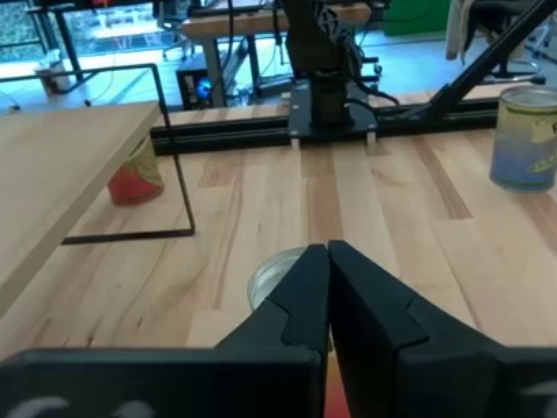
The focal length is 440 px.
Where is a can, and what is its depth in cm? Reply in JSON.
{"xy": [534, 105], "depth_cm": 43.4}
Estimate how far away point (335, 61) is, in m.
0.581
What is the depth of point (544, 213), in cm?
43.9
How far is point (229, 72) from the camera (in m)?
2.214
